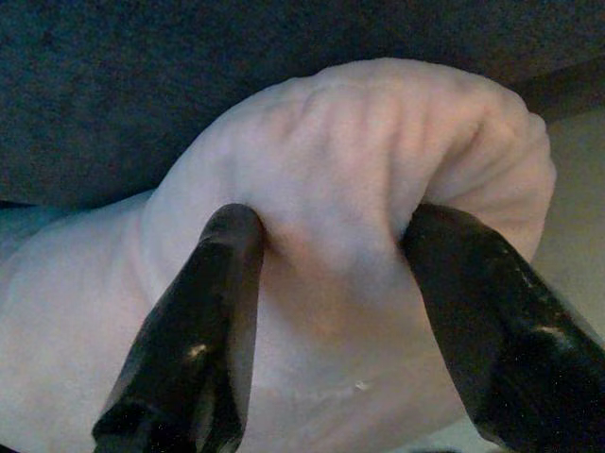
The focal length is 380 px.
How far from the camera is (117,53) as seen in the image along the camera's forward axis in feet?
0.300

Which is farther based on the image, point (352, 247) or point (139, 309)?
point (139, 309)

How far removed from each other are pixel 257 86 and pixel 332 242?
51 millimetres

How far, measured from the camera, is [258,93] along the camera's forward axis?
0.104 m

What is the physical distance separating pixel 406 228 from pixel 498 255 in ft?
0.089

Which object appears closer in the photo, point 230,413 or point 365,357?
point 230,413

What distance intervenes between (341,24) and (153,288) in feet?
0.336

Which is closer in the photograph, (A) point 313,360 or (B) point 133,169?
(A) point 313,360

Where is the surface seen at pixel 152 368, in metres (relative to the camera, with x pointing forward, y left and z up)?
(0.056, 0.022, -0.022)

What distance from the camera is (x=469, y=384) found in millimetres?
71

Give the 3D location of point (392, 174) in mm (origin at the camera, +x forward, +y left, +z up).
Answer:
(87, -21, 10)

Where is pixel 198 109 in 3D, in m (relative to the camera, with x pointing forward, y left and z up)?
(0.117, 0.031, 0.034)

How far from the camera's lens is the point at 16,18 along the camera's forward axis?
3.25 inches

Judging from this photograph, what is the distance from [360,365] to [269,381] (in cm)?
2.9

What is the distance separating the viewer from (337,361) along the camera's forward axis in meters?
0.115

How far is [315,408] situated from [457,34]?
0.410ft

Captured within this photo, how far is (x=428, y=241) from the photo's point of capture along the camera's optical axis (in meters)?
0.085

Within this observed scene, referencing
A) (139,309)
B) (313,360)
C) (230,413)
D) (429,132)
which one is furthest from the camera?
(139,309)

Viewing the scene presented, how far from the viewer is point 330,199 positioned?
8.8cm

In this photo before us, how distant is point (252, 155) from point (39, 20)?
5.4 cm

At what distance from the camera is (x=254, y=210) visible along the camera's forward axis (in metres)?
0.097

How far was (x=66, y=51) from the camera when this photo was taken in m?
0.090

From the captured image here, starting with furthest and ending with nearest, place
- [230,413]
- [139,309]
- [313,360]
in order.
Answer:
[139,309] > [313,360] > [230,413]
